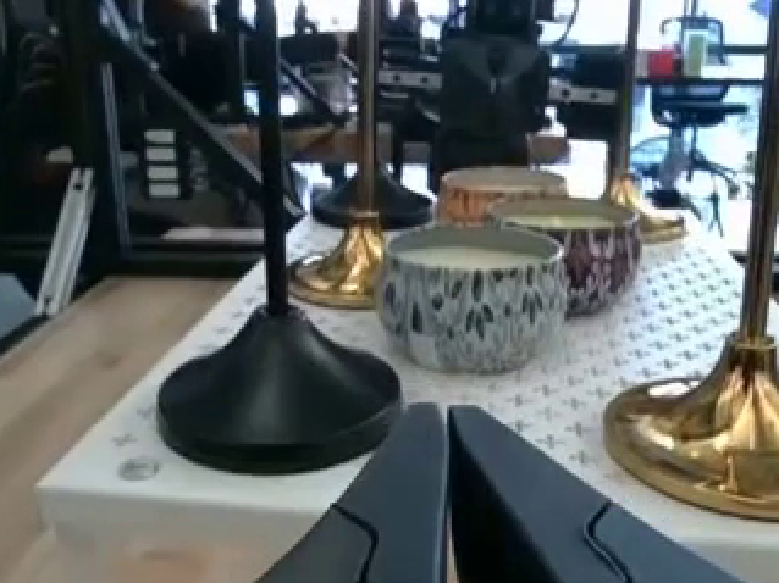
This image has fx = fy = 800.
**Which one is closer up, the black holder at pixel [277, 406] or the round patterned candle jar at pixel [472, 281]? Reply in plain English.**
Should be the black holder.

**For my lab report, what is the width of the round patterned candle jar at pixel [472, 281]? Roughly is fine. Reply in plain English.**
It measures about 6 cm.

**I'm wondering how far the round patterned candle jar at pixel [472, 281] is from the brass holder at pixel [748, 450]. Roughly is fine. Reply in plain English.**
About 8 cm, straight-line.

